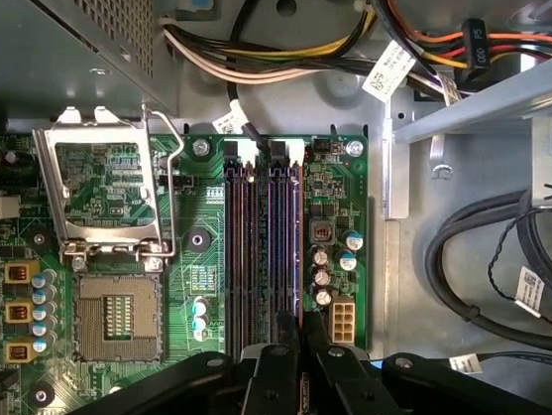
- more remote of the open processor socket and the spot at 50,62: open processor socket
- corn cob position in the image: Not in view.
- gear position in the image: Not found.
